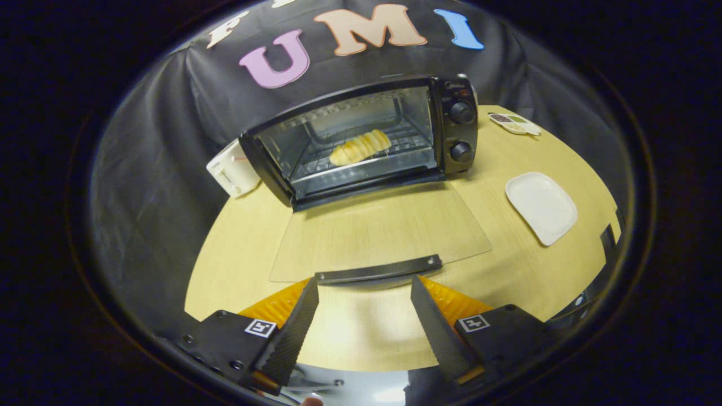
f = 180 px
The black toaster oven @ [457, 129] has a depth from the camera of 0.218 metres.
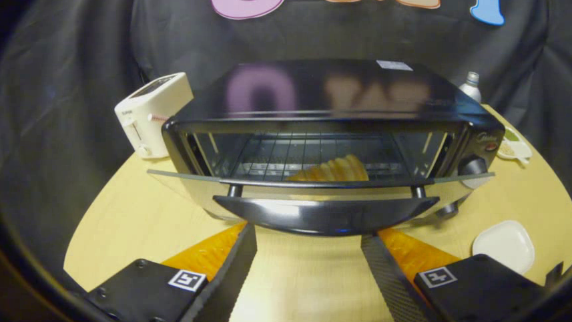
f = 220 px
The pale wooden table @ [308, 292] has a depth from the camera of 0.220 metres.
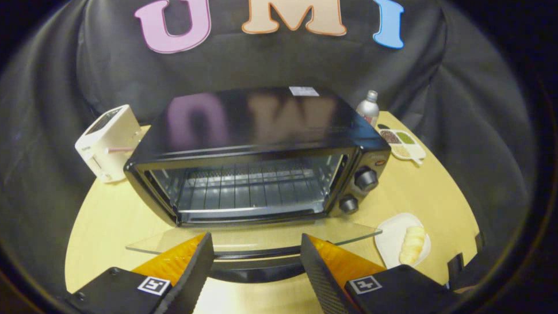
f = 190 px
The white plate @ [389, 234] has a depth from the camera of 0.305 metres.
